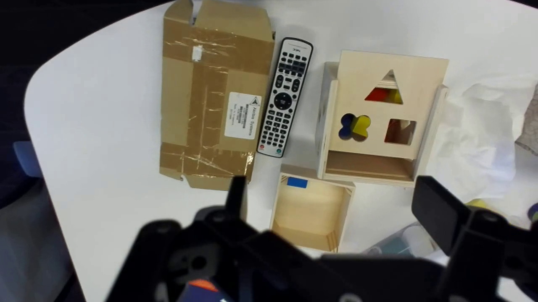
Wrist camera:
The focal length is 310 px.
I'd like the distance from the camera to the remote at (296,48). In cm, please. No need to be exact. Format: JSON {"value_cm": 47}
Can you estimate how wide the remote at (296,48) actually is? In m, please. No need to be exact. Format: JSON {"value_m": 0.05}
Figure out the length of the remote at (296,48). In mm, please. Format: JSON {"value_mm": 201}
